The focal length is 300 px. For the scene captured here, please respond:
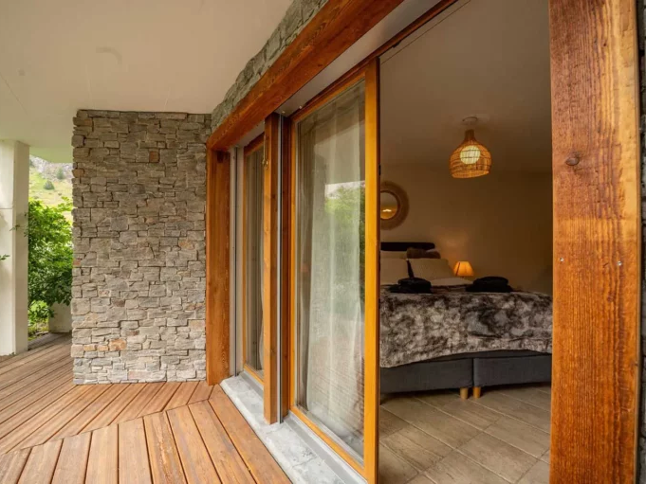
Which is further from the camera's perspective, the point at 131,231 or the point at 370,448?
the point at 131,231

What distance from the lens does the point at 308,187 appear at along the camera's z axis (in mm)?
1947

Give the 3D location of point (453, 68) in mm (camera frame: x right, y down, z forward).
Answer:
(959, -1273, 2181)

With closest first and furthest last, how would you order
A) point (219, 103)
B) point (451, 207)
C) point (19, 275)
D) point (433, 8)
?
1. point (433, 8)
2. point (219, 103)
3. point (19, 275)
4. point (451, 207)

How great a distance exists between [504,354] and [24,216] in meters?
5.43

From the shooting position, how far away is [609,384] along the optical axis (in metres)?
0.57

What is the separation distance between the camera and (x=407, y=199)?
16.5 feet

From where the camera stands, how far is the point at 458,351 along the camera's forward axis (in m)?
2.44

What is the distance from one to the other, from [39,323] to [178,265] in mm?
3647

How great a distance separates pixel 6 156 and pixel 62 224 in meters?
1.17

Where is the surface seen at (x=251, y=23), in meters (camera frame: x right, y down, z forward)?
(-0.40, -1.22, 1.65)

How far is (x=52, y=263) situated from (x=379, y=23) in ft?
16.9

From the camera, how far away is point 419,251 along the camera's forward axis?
15.9 feet

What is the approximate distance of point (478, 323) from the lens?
2.48 meters

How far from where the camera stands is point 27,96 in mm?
2455

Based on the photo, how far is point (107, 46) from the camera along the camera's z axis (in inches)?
72.8

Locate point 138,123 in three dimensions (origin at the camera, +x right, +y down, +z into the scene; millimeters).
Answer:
(-1748, -1126, 2788)

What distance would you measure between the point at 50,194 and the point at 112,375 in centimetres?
1192

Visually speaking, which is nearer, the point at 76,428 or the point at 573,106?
the point at 573,106

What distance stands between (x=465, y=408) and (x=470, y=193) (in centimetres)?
388

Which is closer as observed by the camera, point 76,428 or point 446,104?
point 76,428

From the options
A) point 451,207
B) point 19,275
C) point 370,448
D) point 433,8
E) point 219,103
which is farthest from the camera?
point 451,207

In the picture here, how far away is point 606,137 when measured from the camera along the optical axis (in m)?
0.57
